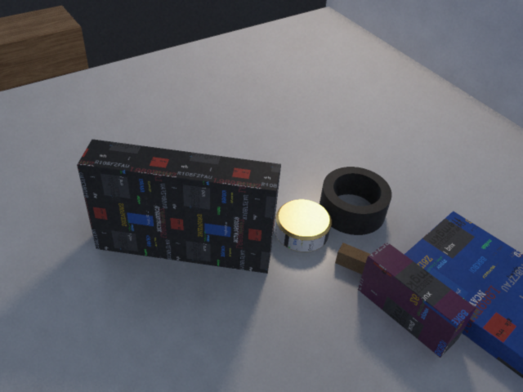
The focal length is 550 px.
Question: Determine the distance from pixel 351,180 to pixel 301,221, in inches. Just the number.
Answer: 5.4

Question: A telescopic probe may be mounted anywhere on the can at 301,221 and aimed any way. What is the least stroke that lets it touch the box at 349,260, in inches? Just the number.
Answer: 1.1

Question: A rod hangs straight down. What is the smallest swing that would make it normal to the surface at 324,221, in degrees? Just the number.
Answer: 1

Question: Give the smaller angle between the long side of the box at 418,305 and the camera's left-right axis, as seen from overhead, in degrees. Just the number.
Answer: 48

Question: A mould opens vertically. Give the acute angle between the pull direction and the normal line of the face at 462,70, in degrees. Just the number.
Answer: 90

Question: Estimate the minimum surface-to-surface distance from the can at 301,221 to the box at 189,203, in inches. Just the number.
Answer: 0.5

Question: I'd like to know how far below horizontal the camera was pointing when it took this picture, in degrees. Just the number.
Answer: 44

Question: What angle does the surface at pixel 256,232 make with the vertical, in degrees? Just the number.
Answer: 0

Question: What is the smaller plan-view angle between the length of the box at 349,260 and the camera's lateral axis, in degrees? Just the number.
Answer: 27

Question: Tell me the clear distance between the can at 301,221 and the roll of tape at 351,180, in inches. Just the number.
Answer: 0.2

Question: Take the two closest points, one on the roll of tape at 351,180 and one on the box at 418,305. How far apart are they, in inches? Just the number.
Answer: 3.1

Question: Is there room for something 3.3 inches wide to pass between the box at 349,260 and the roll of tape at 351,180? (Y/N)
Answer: N

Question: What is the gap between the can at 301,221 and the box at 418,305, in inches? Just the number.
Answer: 3.4

